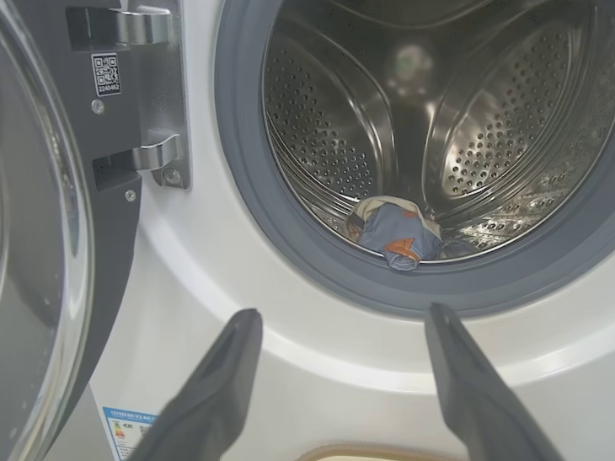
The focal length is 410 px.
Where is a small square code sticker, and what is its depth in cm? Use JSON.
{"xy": [105, 60], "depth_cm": 21.1}
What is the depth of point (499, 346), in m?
0.396
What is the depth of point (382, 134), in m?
0.631
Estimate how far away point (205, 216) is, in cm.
32.4
